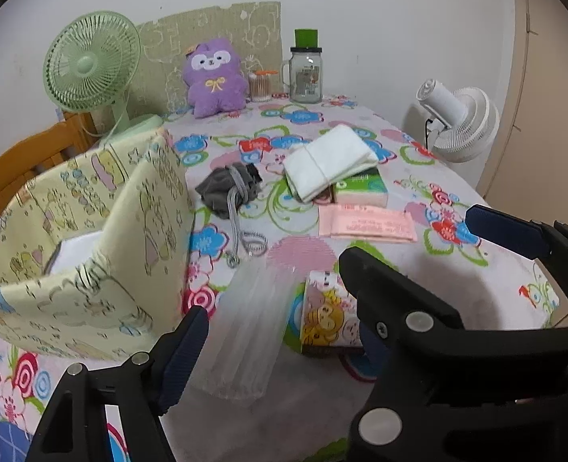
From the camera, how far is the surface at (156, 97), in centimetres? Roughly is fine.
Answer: About 54 centimetres from the camera.
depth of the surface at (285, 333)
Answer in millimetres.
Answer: That's 155 millimetres.
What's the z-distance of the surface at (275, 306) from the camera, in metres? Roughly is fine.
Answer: Approximately 0.17 metres.
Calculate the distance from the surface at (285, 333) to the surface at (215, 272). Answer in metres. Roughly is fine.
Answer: 0.08 metres
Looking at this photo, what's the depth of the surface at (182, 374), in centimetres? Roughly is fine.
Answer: Depth: 7 centimetres.
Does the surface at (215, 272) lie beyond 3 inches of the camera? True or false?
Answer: True.
